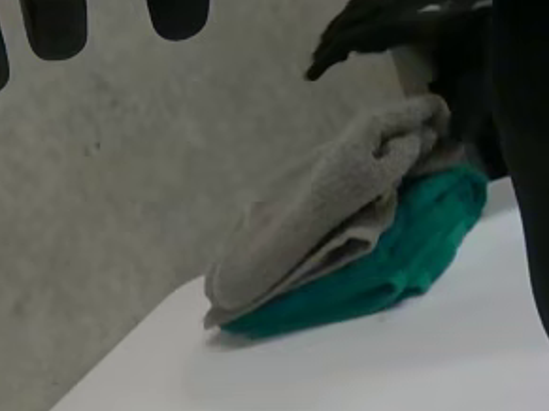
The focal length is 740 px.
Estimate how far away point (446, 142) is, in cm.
58.4
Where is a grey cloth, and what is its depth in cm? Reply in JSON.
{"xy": [327, 212], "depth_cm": 53.1}
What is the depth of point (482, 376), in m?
0.43
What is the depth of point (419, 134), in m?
0.55
